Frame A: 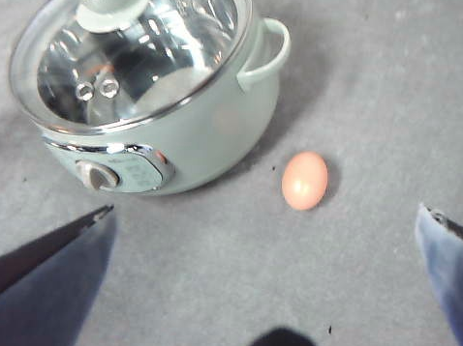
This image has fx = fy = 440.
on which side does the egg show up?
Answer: Right.
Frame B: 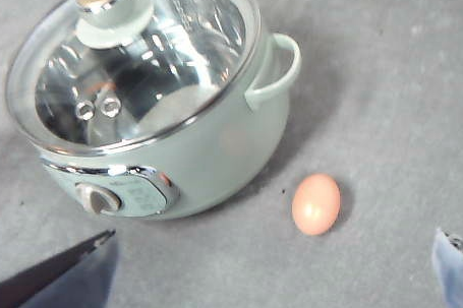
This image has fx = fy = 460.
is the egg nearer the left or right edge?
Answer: Right.
